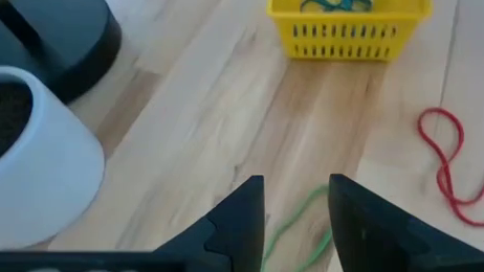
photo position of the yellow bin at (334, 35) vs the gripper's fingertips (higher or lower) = higher
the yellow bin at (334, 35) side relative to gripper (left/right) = right
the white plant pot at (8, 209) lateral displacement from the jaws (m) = left by 0.156
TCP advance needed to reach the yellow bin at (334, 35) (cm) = 16.8
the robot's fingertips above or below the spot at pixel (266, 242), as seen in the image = above
